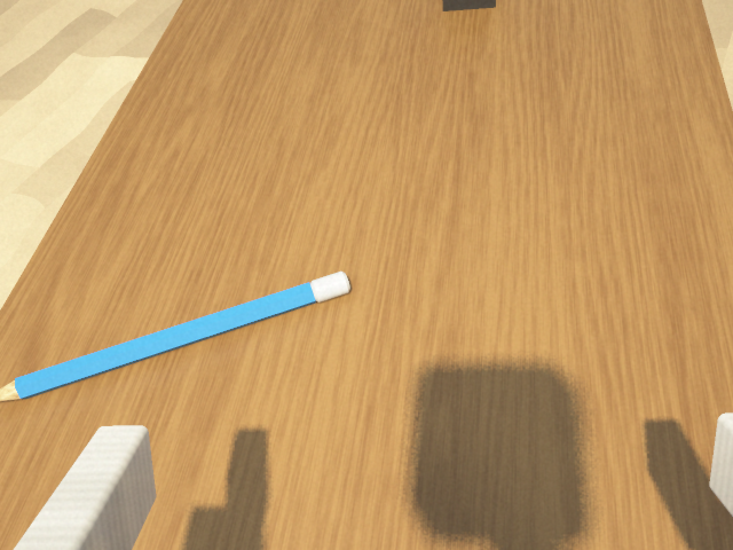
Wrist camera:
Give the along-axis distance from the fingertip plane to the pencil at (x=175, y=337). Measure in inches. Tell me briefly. Around 4.0 in forward.
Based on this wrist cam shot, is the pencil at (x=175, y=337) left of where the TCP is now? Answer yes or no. Yes.
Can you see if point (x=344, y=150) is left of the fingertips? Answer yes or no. Yes.
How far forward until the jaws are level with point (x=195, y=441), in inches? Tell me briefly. Still 3.0 in.
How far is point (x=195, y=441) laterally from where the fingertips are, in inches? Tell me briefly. 2.4 in to the left to line up with point (x=195, y=441).
